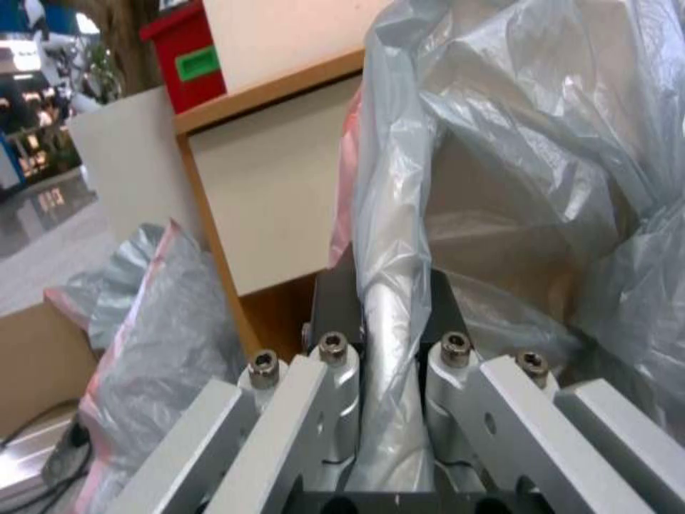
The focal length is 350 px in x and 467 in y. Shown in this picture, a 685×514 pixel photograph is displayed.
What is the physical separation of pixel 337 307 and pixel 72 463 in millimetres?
848

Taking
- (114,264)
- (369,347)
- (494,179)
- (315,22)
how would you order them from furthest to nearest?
(114,264) → (315,22) → (494,179) → (369,347)

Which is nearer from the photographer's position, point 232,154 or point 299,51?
point 232,154

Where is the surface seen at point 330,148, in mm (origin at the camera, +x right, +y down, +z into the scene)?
(-12, -82, 356)

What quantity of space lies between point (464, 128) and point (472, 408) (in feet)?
0.264

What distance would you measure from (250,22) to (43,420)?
0.777 meters

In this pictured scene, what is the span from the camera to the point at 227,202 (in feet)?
1.217

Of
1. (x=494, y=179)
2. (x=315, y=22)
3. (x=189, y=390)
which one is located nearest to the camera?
(x=494, y=179)

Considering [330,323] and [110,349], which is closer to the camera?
[330,323]

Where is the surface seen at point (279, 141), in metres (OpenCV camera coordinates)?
(-0.064, -0.086, 0.352)

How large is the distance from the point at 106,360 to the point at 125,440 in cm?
9.1

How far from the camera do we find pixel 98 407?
477 millimetres

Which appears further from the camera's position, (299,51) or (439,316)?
(299,51)

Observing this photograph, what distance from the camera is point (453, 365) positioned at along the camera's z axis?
89 mm

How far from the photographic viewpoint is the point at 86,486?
1.548ft

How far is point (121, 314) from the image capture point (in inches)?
27.75

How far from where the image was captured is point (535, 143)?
0.136 m

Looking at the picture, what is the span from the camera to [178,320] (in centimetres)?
50.6

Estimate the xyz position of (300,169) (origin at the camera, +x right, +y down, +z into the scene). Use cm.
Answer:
(-4.3, -6.7, 36.2)

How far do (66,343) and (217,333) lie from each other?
1.621 feet

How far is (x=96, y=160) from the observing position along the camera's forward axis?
900 millimetres

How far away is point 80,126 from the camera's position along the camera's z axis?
34.23 inches

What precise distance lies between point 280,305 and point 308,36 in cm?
36.8
